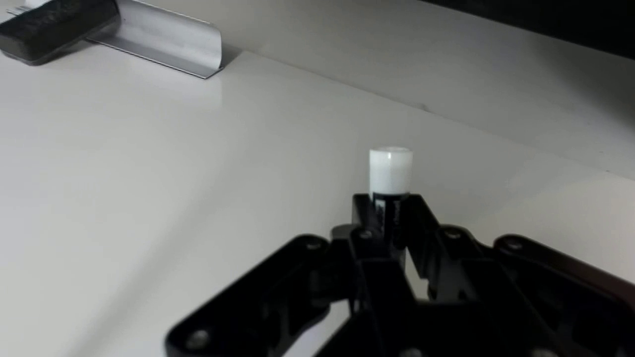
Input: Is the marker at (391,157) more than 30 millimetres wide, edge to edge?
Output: No.
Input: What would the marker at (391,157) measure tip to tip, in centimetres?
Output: About 4.1 centimetres.
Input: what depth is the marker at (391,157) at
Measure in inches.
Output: About 6.0 inches.
